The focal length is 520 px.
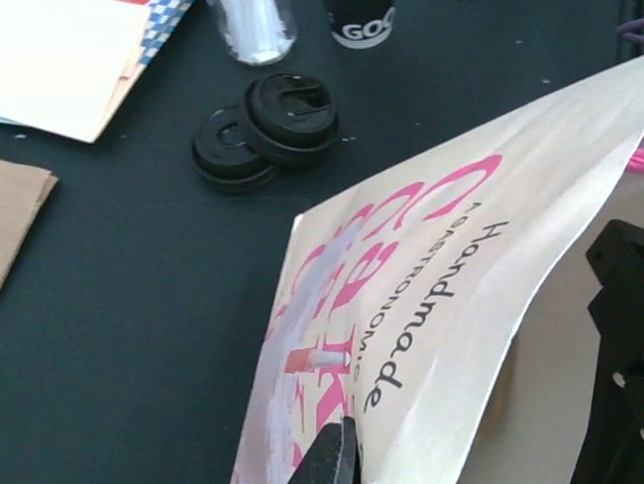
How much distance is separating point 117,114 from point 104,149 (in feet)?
0.14

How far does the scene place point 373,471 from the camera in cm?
7.0

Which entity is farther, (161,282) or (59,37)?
(59,37)

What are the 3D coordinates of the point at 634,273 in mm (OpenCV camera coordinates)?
(81, 8, 129)

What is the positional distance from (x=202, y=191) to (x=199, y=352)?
149 millimetres

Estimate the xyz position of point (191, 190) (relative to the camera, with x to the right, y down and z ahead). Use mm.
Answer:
(-117, -46, 478)

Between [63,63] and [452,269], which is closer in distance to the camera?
[452,269]

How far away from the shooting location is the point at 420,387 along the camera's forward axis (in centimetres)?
7.5

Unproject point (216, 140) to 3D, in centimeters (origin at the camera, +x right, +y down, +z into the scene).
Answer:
(-9.1, -8.7, 46.1)

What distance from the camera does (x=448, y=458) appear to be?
0.212ft

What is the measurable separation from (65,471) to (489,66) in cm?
49.8

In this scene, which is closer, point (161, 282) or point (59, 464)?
point (59, 464)

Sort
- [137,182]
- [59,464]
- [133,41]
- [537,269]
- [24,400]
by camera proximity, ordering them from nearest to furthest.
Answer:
[537,269] → [59,464] → [24,400] → [137,182] → [133,41]

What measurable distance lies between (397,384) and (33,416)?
0.41 meters

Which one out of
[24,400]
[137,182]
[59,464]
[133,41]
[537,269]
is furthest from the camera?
[133,41]

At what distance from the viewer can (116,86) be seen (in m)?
0.52

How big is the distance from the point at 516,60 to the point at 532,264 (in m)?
0.48

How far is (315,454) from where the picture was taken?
7.7 cm

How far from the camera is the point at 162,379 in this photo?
400mm

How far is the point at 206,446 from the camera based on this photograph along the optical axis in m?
0.37

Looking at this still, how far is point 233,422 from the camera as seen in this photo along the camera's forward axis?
37.6cm

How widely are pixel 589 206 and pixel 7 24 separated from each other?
0.64m

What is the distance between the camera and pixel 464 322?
79 mm
